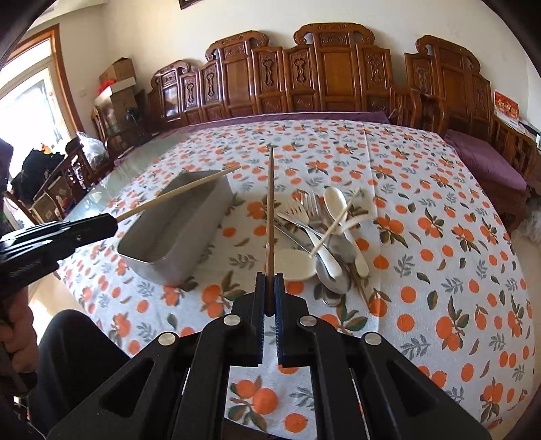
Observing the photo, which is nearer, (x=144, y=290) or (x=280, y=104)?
(x=144, y=290)

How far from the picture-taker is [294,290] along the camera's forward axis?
0.226 m

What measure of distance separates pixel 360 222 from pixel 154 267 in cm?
28.3

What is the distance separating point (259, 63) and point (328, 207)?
54.49 inches

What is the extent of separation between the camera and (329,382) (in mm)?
46

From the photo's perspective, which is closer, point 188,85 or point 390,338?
point 390,338

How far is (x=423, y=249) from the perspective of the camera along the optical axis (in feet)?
0.739

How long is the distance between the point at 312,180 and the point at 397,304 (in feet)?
0.867

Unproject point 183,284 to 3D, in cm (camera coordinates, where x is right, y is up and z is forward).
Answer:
(-11.5, -7.5, 25.7)

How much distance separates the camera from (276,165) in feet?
1.460

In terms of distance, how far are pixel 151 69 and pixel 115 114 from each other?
0.576m

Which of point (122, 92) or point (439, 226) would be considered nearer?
point (439, 226)

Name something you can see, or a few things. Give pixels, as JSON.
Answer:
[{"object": "purple cushioned bench", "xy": [487, 162]}, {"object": "tray", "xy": [176, 234]}, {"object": "brown chopstick", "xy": [269, 210]}]

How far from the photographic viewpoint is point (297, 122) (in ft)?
2.192

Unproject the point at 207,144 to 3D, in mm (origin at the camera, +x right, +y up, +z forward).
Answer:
(-214, 293, 660)

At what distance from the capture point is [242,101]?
4.291ft

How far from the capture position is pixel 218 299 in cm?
23.4

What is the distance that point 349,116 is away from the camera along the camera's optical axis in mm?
1002
